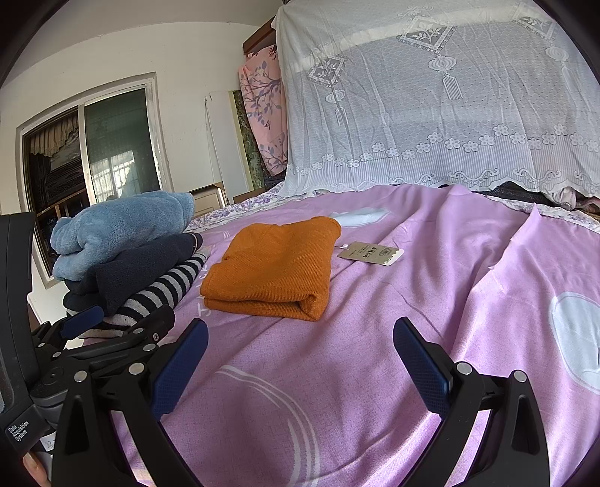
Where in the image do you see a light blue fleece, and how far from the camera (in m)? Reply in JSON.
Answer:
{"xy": [120, 228], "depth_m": 0.231}

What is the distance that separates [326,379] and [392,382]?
0.163 feet

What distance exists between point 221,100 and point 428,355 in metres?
1.734

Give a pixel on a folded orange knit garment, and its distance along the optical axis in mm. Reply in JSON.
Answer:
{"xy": [273, 269], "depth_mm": 279}

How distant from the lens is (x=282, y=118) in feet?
3.763

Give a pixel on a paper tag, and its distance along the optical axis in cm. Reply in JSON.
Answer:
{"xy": [369, 253], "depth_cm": 34.2}

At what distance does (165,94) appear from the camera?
1.038m

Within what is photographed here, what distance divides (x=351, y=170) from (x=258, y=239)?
61.0 cm

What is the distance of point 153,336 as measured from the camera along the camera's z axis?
128mm

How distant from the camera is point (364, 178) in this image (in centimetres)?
80.6

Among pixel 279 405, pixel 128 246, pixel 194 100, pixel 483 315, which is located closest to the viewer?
pixel 279 405

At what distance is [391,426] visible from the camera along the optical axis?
4.33 inches

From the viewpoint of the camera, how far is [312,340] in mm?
214

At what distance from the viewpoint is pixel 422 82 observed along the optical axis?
0.506 metres

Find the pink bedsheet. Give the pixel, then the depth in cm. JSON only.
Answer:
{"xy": [431, 284], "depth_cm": 23.5}

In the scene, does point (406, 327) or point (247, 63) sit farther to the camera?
point (247, 63)

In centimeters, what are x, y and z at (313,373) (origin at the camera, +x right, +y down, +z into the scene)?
(0.9, 9.4, 16.8)

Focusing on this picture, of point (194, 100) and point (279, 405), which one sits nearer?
point (279, 405)

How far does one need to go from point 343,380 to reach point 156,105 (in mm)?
1686

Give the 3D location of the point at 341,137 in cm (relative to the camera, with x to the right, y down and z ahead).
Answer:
(15.2, -45.9, 80.4)

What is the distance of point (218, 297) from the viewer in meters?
0.260
